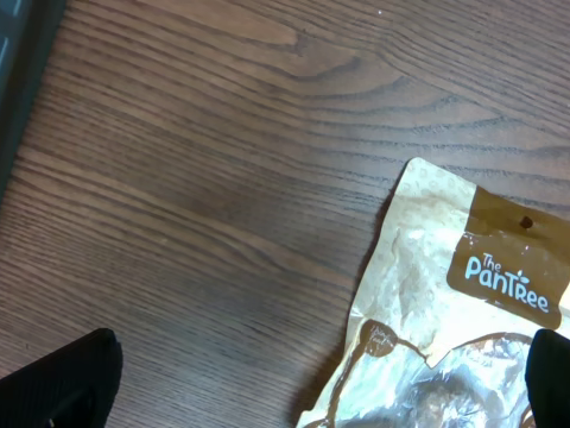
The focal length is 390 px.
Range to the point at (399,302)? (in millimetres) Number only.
216
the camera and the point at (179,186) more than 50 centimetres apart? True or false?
false
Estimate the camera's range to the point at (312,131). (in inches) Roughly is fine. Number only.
9
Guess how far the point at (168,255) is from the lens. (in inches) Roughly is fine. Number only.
10
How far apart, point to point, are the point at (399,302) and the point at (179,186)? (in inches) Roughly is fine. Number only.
6
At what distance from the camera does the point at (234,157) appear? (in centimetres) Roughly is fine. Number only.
24
